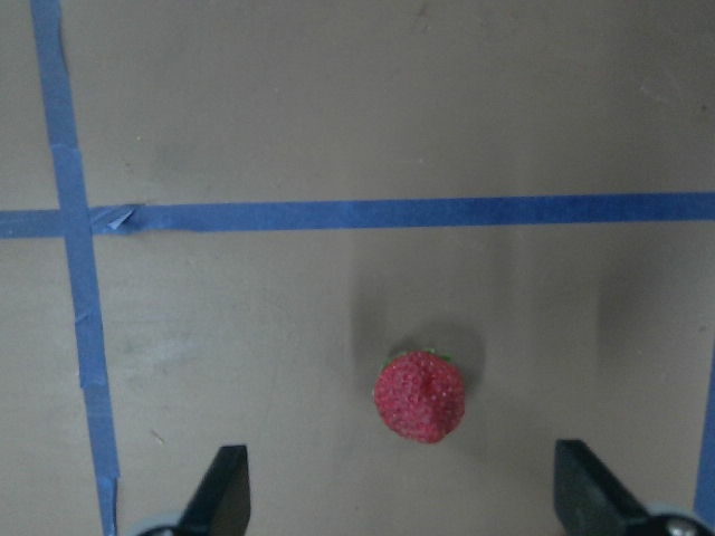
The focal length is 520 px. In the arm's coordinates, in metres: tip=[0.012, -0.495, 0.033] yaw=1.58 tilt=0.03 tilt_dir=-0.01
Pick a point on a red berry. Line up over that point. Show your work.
Red berry: at (418, 395)
Where the gripper would land: (396, 438)
Error right in the image ~ 0.008 m
Error up in the image ~ 0.015 m
Image right, in the arm's axes = (cos(yaw), sin(yaw)) = (cos(1.58), sin(1.58)) = (-0.009, 1.000)
Image up, in the arm's axes = (-sin(yaw), cos(yaw)) = (-1.000, -0.009)
Move = error right * image right + error up * image up = 0.008 * (-0.009, 1.000) + 0.015 * (-1.000, -0.009) = (-0.015, 0.008) m
New position = tip + move = (0.012, -0.495) + (-0.015, 0.008) = (-0.003, -0.487) m
Length of the move = sqrt((-0.015)**2 + 0.008**2) = 0.017 m
Lined up before the move (within 0.02 m)? 0.017 < 0.02, so yes
